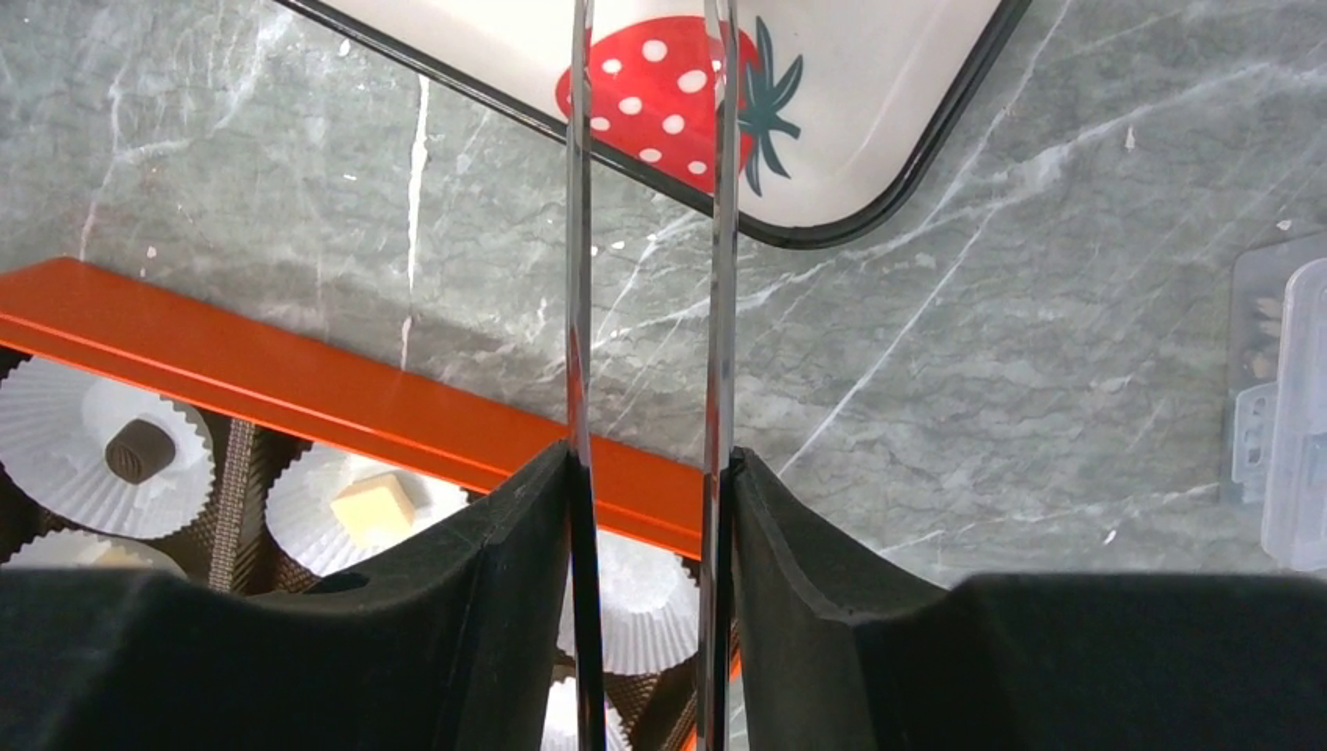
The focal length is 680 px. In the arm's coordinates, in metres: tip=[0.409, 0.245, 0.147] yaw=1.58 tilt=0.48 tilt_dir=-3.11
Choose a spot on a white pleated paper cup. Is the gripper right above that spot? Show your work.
White pleated paper cup: at (66, 407)
Spot straight below the gripper: (668, 291)
Error right in the image ≈ -0.248 m
Error up in the image ≈ -0.043 m
Image right, in the arm's axes = (cos(yaw), sin(yaw)) = (cos(1.58), sin(1.58)) = (-0.009, 1.000)
Image up, in the arm's axes = (-sin(yaw), cos(yaw)) = (-1.000, -0.009)
Move = error right · image right + error up · image up = -0.248 · (-0.009, 1.000) + (-0.043) · (-1.000, -0.009) = (0.045, -0.248) m
New position = tip + move = (0.409, 0.245) + (0.045, -0.248) = (0.454, -0.003) m
Length of the move = √(0.045² + (-0.248)²) = 0.252 m
Lined up (within 0.02 m)? 0.252 ≥ 0.02, so no
